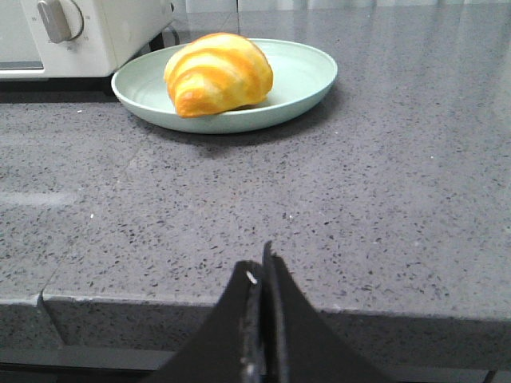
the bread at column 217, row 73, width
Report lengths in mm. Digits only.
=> 78
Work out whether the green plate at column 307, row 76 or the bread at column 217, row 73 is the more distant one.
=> green plate
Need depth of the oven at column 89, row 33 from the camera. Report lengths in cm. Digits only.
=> 32.8
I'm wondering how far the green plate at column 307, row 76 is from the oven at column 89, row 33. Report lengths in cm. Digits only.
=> 19.6
